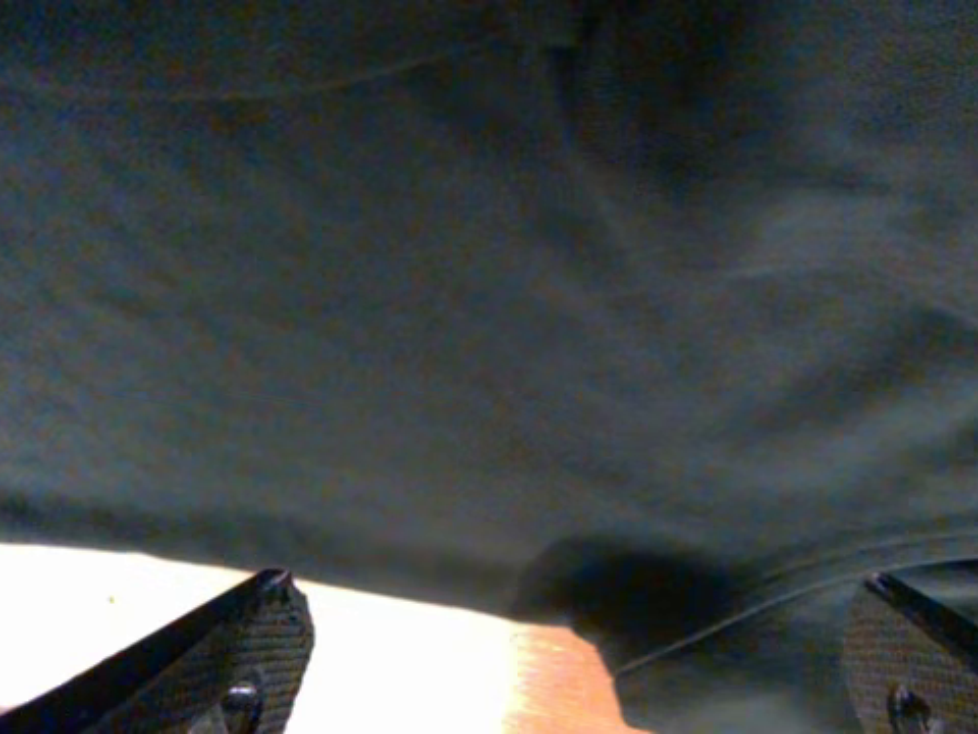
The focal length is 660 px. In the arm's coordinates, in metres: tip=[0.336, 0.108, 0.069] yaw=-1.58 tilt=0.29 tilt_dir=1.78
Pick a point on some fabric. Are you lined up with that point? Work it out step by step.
Fabric: pixel (616, 317)
Where the gripper would land: (670, 360)
Gap right in the image ≈ -0.014 m
Gap up in the image ≈ 0.010 m
Image right, in the arm's axes = (cos(yaw), sin(yaw)) = (cos(-1.58), sin(-1.58)) = (-0.009, -1.000)
Image up, in the arm's axes = (-sin(yaw), cos(yaw)) = (1.000, -0.009)
Move = gap right * image right + gap up * image up = -0.014 * (-0.009, -1.000) + 0.010 * (1.000, -0.009) = (0.010, 0.014) m
New position = tip + move = (0.336, 0.108) + (0.010, 0.014) = (0.346, 0.122) m
Length of the move = sqrt(0.010^2 + 0.014^2) = 0.017 m
Lined up (within 0.02 m)? 0.017 < 0.02, so yes
